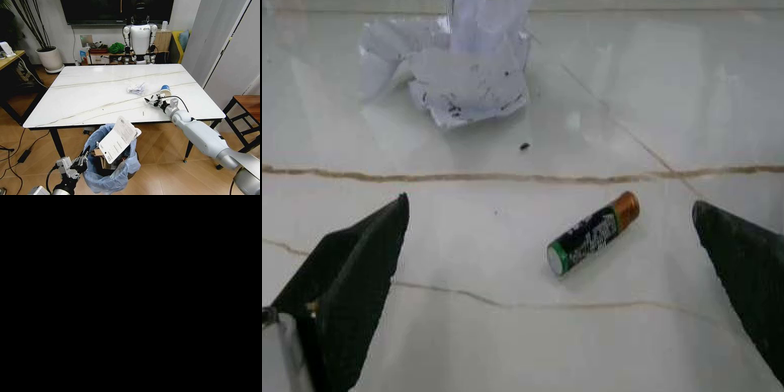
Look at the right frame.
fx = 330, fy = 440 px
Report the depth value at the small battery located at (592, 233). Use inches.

About 5.2 in from the camera.

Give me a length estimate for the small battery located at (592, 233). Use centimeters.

My estimate is 4.6 cm.

